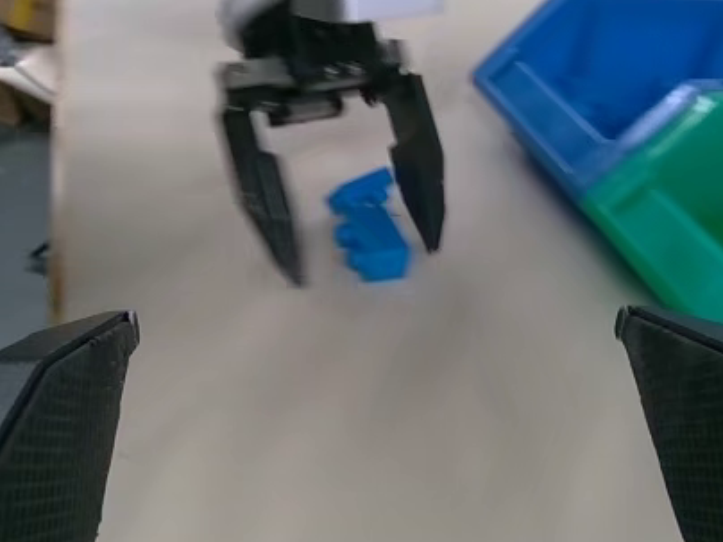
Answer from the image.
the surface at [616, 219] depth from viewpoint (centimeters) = 29
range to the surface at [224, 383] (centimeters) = 24
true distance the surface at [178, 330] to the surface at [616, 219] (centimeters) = 18
